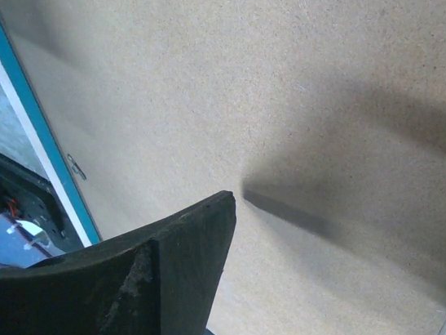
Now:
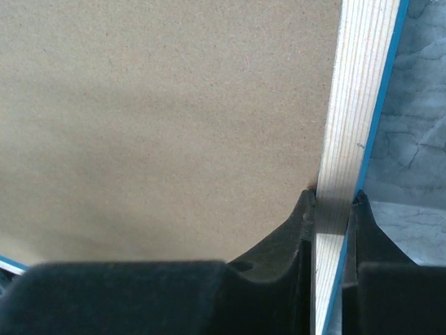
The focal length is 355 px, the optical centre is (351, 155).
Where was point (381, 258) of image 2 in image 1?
on the gripper
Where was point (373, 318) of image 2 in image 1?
on the gripper
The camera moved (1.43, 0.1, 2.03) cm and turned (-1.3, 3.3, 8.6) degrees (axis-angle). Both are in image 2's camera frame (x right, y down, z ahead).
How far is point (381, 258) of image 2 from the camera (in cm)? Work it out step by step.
Same point in image 1: it moves with the camera, so can't triangulate
Depth ≈ 8.0 cm
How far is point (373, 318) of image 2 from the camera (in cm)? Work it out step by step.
Same point in image 1: it moves with the camera, so can't triangulate
Depth ≈ 3.0 cm
